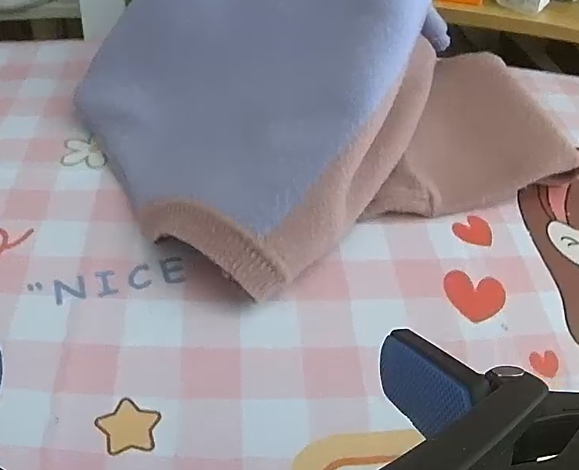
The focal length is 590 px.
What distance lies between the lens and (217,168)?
27.3 cm

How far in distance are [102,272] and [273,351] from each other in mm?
91

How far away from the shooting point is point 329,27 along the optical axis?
0.289 metres

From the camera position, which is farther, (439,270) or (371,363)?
(439,270)

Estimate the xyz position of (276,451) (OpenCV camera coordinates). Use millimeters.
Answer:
(-3, 83, 215)

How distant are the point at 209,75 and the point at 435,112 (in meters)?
0.155

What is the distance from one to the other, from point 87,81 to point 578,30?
1.419 ft

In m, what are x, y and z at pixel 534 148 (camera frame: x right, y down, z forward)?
(0.157, -0.052, 0.348)

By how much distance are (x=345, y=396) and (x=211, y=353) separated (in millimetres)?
59

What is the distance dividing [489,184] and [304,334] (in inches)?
6.06

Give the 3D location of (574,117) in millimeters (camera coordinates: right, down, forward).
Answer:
(233, -89, 428)

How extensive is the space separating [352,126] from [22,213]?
178 millimetres

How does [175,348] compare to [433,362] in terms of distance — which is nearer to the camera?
[433,362]

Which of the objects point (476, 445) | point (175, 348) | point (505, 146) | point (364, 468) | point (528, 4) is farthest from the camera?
point (528, 4)

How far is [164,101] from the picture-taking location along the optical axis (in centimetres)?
31.3

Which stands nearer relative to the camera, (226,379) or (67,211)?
(226,379)

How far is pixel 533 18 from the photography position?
476 millimetres

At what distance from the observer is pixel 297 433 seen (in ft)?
0.727

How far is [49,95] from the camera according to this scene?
0.377 meters

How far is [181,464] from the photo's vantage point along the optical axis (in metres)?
0.206

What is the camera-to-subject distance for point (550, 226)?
12.90 inches

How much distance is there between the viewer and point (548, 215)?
33.5cm

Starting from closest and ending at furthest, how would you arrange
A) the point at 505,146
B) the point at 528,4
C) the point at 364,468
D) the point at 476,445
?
1. the point at 476,445
2. the point at 364,468
3. the point at 505,146
4. the point at 528,4
